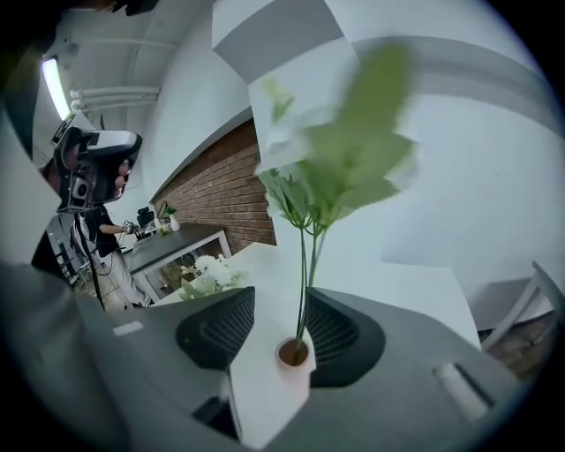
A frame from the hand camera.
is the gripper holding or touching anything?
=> its jaws are around the green stems of a plant, though it's hard to tell if they're actually gripping them.
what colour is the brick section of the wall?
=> the brick section is brown.
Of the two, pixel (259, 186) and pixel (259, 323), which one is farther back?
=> pixel (259, 186)
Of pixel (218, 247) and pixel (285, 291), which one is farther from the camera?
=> pixel (218, 247)
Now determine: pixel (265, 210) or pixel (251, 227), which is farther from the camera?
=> pixel (251, 227)
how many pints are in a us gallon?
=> there are 8 us pints in a us gallon.
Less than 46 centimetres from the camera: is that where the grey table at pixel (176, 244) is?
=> no
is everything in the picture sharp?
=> no, the big leafy part near the top is quite blurry.
